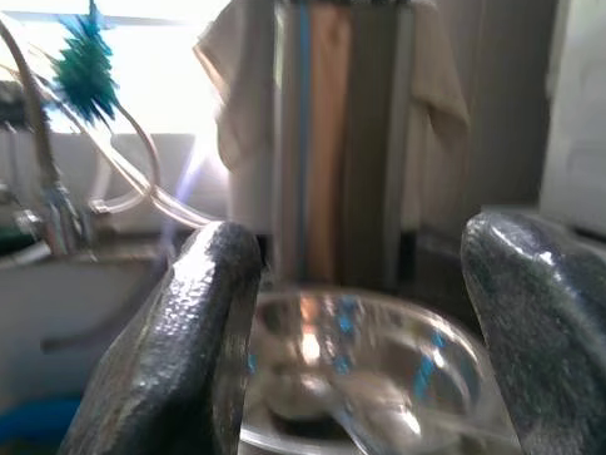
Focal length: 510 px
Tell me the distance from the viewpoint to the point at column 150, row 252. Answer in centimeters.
around 55.5 cm
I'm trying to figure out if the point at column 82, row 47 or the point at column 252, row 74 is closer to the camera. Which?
the point at column 82, row 47
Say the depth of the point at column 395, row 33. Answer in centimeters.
around 38.3 cm
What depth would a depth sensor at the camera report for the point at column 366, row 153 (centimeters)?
around 39.8 cm
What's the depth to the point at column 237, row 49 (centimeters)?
around 46.5 cm
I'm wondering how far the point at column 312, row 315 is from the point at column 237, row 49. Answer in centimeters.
around 29.2 cm
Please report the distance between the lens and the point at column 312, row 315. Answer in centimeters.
around 28.6 cm
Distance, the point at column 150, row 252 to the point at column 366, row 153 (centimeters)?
around 28.8 cm
